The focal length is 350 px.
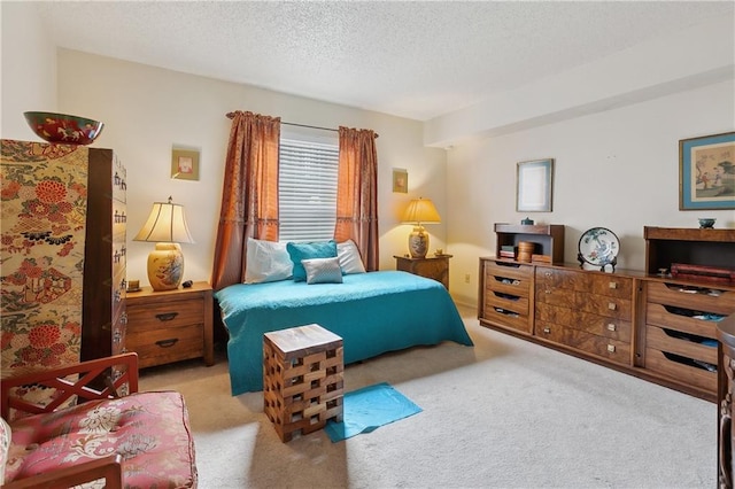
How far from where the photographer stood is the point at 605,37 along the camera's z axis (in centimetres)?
254

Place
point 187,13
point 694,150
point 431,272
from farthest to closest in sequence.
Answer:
1. point 431,272
2. point 694,150
3. point 187,13

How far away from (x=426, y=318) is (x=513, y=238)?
158cm

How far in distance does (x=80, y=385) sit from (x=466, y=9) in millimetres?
2850

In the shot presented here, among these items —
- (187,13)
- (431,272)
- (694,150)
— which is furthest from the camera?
(431,272)

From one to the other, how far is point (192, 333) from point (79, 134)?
165 centimetres

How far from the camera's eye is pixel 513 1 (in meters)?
2.14

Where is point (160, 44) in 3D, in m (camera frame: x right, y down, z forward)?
(-1.57, -1.52, 2.69)

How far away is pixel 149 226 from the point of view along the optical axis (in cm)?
280

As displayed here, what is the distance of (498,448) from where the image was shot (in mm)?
1820

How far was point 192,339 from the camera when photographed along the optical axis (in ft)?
9.12

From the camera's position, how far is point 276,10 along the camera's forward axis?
2.24m

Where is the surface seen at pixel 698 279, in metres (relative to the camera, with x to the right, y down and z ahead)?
(2.30, 0.24, 2.46)

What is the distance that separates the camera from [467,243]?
470 centimetres

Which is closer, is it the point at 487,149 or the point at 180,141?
the point at 180,141

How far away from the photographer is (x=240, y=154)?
3.36 m

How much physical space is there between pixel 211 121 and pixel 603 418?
3807 millimetres

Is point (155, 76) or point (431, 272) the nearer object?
point (155, 76)

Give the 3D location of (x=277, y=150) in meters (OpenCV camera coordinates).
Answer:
(-0.92, -0.95, 3.59)

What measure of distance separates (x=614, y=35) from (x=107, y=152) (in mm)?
3271

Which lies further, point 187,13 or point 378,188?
point 378,188

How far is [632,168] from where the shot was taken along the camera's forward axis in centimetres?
310

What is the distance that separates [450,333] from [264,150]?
2.53 meters
